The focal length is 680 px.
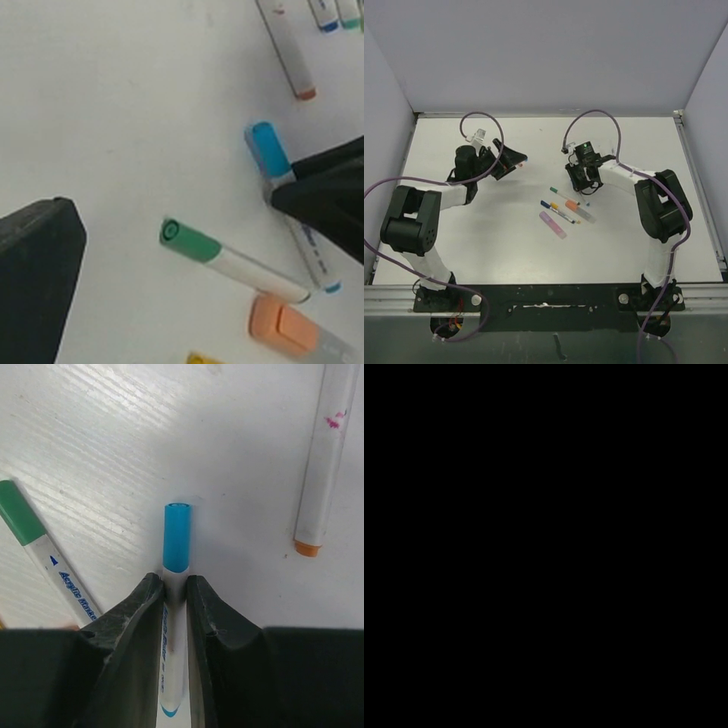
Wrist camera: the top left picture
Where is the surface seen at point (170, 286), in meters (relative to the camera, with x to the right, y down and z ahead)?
(-0.004, 0.046, 0.311)

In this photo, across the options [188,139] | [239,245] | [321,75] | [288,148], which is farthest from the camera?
[321,75]

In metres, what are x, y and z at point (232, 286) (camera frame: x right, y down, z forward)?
(0.027, 0.053, 0.348)

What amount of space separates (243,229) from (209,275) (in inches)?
1.42

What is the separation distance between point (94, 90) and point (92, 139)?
0.78 inches

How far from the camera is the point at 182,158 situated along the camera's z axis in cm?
32.2

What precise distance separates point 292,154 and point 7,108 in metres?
0.195

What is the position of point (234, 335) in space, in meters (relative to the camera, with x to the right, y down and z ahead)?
(0.028, 0.077, 0.347)

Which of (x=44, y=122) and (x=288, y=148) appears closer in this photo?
(x=44, y=122)

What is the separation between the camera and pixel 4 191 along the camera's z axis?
0.248 m

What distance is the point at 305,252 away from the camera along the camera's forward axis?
395 mm

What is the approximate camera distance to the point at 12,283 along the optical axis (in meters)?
0.124

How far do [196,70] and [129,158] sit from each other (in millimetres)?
65

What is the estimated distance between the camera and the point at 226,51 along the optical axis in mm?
353

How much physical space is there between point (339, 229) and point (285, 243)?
0.144ft

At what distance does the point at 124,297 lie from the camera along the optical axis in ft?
0.950

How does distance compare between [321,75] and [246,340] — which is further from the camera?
[321,75]

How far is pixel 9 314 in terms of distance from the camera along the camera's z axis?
12.3 cm

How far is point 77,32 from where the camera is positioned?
0.905 feet

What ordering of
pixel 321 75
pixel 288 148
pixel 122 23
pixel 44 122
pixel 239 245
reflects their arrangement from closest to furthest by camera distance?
pixel 44 122 < pixel 122 23 < pixel 239 245 < pixel 288 148 < pixel 321 75

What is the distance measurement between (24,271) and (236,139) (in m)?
0.237

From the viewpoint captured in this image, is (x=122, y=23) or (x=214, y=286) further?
(x=214, y=286)

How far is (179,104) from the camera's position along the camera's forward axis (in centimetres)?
32.2
